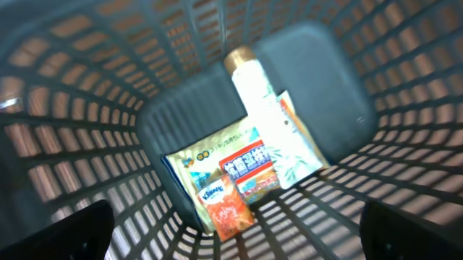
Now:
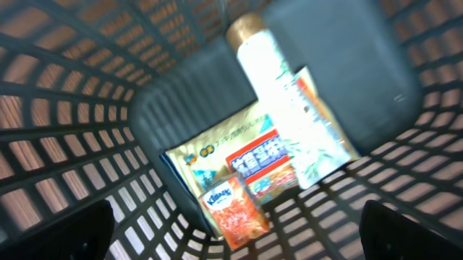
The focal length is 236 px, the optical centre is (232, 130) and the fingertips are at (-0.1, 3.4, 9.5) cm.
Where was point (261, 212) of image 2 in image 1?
[248, 208]
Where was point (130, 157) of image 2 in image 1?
[133, 158]
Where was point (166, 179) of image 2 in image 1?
[164, 180]
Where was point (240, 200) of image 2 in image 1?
[231, 196]
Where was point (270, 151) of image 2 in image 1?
[256, 157]
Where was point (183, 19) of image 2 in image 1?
[194, 46]
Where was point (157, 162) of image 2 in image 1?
[157, 165]
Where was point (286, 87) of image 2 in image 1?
[270, 103]
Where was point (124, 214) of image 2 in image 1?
[124, 206]
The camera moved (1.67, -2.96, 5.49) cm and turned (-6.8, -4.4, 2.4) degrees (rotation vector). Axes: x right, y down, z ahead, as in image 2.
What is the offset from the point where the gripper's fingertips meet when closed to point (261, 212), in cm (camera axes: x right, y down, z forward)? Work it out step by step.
Match in image 1: (248, 208)
Lens distortion: small
With the camera's turn undone = (248, 208) rotated by (6.8, 4.4, -2.4) degrees = (268, 177)
Disparity in y = 177 - 212 = -35 px
Pixels from centre = 177 - 130 = 47 px
Depth = (focal length · move down - pixels from centre · move ahead) / disparity = (236 · (-2.96) - 47 · 5.49) / (-35) = (-698.56 - 258.03) / (-35) = -956.59 / (-35) = 27.3 cm
Right of the camera = (x - centre x) · depth / focal length = (261 - 232) · 27.3 / 236 = 3.4 cm
Down from the camera = (y - centre y) · depth / focal length = (212 - 130) · 27.3 / 236 = 9.5 cm
Offset = (right, down, depth) - fingertips = (3.4, 9.5, 27.3) - (-0.1, 3.4, 9.5) = (3.5, 6.1, 17.8) cm
Would the fingertips close on that exact spot? no
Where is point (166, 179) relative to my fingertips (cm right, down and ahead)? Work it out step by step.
Match in image 1: (164, 180)
Lens distortion: small
With the camera's turn undone = (164, 180) rotated by (6.8, 4.4, -2.4) degrees = (186, 153)
Disparity in y = 153 - 179 = -26 px
Pixels from centre = 153 - 130 = 23 px
Depth = (focal length · move down - pixels from centre · move ahead) / disparity = (236 · (-2.96) - 23 · 5.49) / (-26) = (-698.56 - 126.27) / (-26) = -824.83 / (-26) = 31.7 cm
Right of the camera = (x - centre x) · depth / focal length = (166 - 232) · 31.7 / 236 = -8.9 cm
Down from the camera = (y - centre y) · depth / focal length = (179 - 130) · 31.7 / 236 = 6.6 cm
Offset = (right, down, depth) - fingertips = (-8.9, 6.6, 31.7) - (-0.1, 3.4, 9.5) = (-8.8, 3.2, 22.2) cm
Would the fingertips close on that exact spot? no
